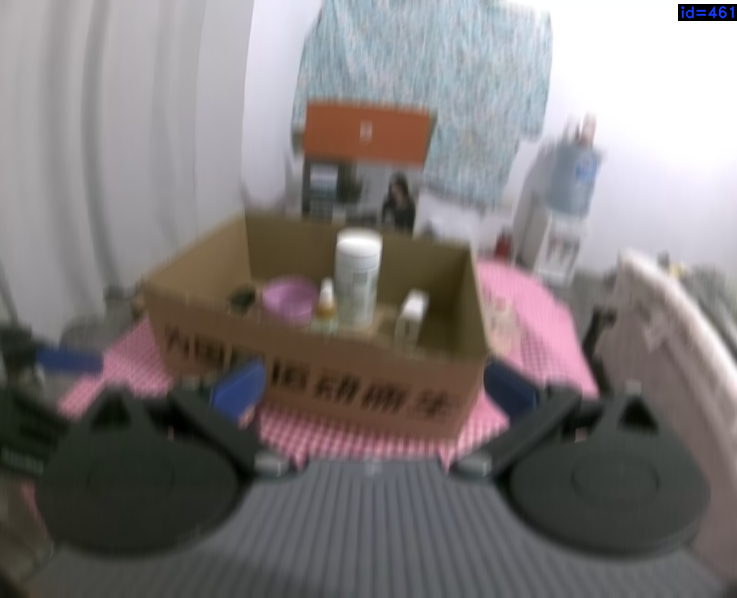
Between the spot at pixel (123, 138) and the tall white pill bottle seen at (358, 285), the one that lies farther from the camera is the spot at pixel (123, 138).
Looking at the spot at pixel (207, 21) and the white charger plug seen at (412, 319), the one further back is the spot at pixel (207, 21).
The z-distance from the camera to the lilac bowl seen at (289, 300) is 45 centimeters.
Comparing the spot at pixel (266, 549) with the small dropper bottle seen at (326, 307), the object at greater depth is the small dropper bottle seen at (326, 307).
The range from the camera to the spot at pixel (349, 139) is 109 centimeters.
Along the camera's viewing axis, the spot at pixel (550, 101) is 147 centimeters out.
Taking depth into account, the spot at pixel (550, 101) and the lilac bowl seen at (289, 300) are 179 centimeters apart.
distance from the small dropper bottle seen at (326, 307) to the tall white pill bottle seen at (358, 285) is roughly 5 centimeters
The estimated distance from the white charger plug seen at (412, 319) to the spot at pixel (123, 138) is 126 centimeters.
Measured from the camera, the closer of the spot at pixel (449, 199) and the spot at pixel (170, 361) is the spot at pixel (170, 361).
